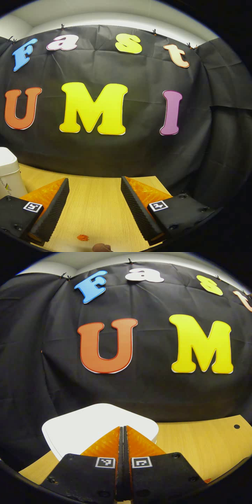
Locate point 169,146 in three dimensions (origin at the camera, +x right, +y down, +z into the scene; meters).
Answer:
(0.290, 0.143, 0.682)

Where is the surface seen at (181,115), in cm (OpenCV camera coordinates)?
(37.8, -7.4, 67.9)

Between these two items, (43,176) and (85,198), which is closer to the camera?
(85,198)

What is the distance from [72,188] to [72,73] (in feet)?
2.455

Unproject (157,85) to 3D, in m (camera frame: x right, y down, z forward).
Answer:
(0.216, -0.283, 0.645)

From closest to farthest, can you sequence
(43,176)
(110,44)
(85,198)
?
1. (85,198)
2. (43,176)
3. (110,44)

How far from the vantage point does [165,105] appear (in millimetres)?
649

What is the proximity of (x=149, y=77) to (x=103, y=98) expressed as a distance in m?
0.330

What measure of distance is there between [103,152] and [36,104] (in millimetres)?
527

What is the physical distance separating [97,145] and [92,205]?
14.22 inches

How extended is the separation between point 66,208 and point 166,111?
0.780 meters

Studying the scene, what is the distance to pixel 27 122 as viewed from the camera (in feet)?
1.607

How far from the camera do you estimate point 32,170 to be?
48.7cm

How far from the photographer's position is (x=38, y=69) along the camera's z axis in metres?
0.482

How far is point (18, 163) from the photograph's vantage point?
0.497 m

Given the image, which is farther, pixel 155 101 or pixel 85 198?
pixel 155 101

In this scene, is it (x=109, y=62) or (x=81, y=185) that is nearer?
(x=81, y=185)

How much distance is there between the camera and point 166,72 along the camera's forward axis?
0.665m

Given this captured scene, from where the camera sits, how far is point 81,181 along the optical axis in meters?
0.555

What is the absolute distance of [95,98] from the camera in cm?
56.6

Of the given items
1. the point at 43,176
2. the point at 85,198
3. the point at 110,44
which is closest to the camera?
the point at 85,198

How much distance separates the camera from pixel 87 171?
0.612 metres

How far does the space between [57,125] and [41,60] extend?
0.551 m
